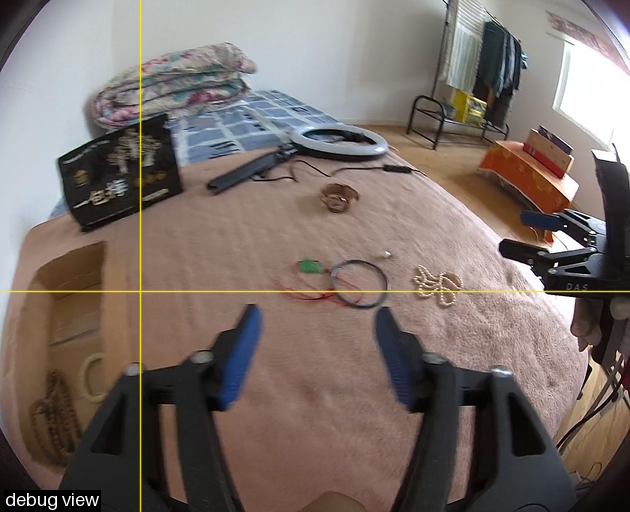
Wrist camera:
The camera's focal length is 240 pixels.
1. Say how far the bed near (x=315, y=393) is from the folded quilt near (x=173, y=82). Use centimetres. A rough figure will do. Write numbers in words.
One hundred twelve centimetres
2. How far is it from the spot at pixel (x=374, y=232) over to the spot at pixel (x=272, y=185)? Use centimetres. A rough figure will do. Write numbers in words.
Twenty centimetres
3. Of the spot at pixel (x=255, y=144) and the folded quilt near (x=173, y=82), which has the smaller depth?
The spot at pixel (x=255, y=144)
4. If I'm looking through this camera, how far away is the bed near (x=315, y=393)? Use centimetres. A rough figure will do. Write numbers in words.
Nineteen centimetres
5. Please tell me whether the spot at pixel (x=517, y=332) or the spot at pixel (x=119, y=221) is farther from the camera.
The spot at pixel (x=119, y=221)
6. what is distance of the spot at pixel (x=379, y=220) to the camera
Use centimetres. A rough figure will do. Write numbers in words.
Thirty-six centimetres
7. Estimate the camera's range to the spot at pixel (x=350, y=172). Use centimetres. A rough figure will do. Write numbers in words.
Forty-eight centimetres
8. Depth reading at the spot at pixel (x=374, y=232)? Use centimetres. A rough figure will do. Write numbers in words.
Thirty-four centimetres
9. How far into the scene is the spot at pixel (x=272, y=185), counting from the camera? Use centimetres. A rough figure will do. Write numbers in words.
Forty-two centimetres
